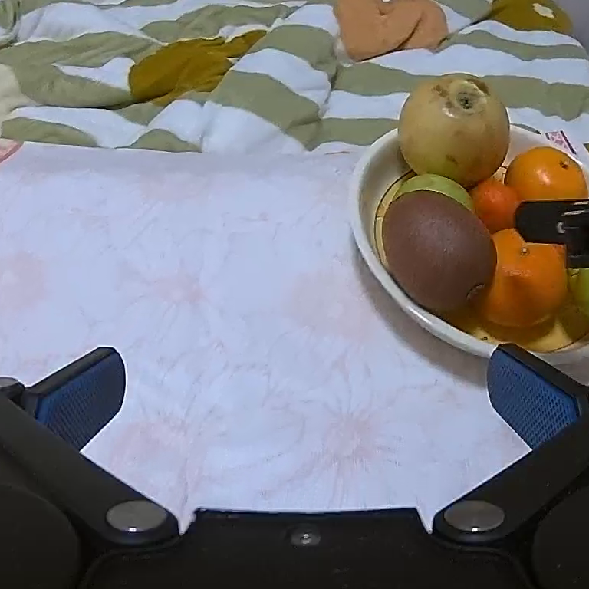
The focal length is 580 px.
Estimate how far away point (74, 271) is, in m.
0.320
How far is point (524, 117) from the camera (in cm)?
78.0
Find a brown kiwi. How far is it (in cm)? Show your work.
Position in the image: (440, 253)
Opposite edges: (392, 201), (477, 293)
Apparent size = √((477 - 392)² + (293 - 201)²) = 125 px
Actual size ≈ 6.4 cm
Distance = focal length · actual size / apparent size = 580 · 6.4 / 125 = 29.7 cm
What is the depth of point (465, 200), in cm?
31.8
